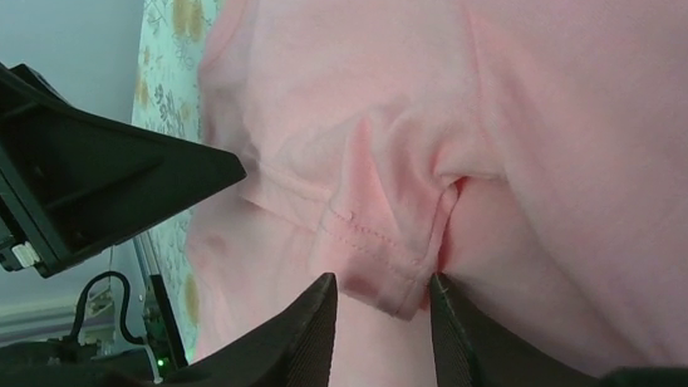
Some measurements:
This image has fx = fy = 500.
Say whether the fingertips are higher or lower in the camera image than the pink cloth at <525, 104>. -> In the camera image, the fingertips appear lower than the pink cloth at <525, 104>.
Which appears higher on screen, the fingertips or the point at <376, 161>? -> The point at <376, 161> is higher in the photo.
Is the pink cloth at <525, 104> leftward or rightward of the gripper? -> For the pink cloth at <525, 104>, it's right.
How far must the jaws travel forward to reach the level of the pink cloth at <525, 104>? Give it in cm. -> I'd say 1.8 cm.
